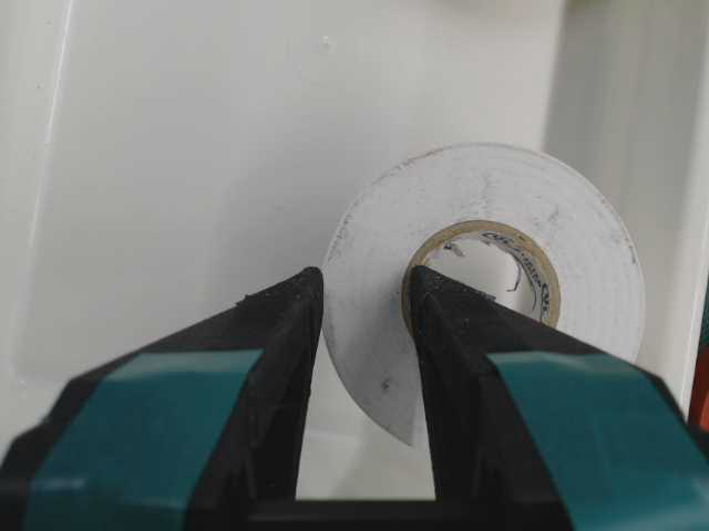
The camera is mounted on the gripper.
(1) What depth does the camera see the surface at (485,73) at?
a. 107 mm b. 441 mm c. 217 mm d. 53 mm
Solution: c
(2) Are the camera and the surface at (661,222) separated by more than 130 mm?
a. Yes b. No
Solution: a
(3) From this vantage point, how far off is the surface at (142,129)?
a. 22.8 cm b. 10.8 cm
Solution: a
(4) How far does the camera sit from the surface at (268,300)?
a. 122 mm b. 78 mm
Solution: a
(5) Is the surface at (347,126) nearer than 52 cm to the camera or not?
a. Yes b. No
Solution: a
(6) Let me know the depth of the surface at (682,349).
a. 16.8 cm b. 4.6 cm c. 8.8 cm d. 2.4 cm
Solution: a
